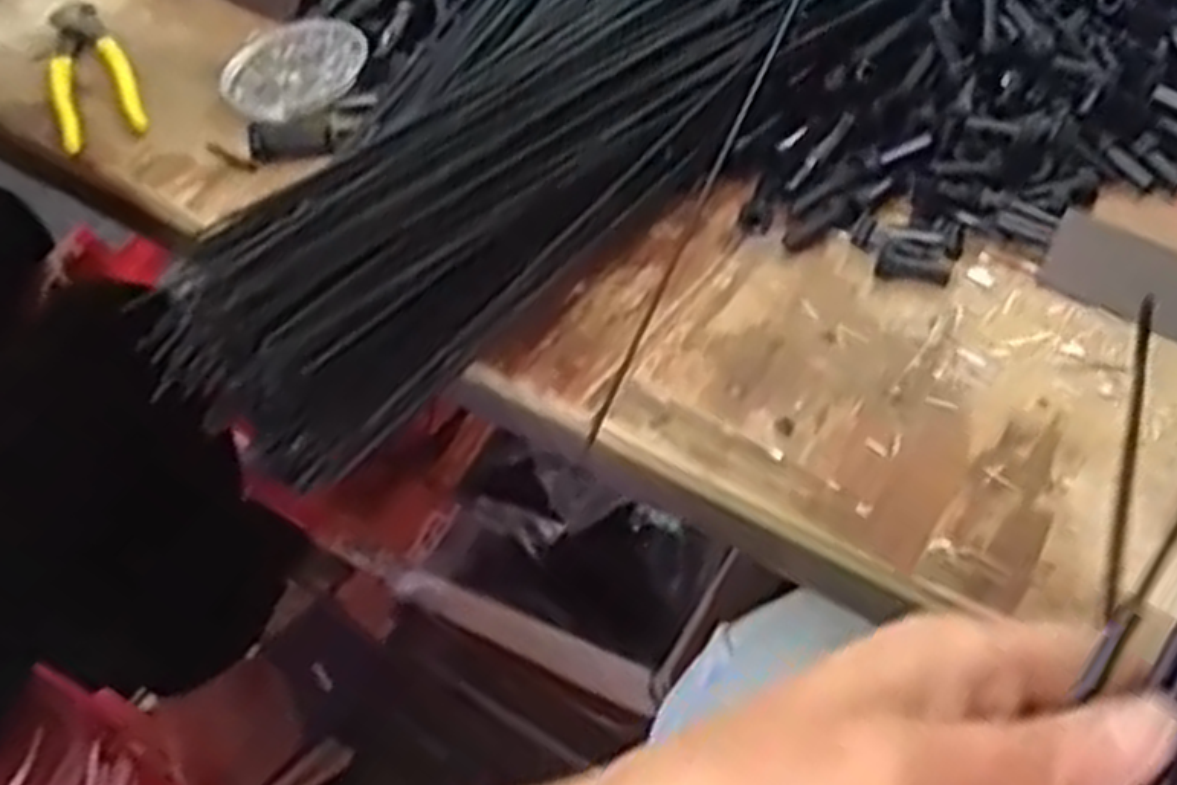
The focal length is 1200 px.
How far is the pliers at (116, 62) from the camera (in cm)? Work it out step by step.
Edge pixels: (93, 6), (130, 132)
True span parallel to the image plane ≈ 8.7 cm
Span in pixels = √((130 − 93)² + (132 − 6)²) = 131 px
Depth = focal length × true span ÷ span in pixels = 1200 × 8.7 ÷ 131 = 79.7 cm
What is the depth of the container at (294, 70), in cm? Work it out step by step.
Edge pixels: (218, 91), (369, 45)
True span parallel to the image plane ≈ 10.3 cm
Span in pixels = √((369 − 218)² + (91 − 45)²) = 158 px
Depth = focal length × true span ÷ span in pixels = 1200 × 10.3 ÷ 158 = 78.2 cm
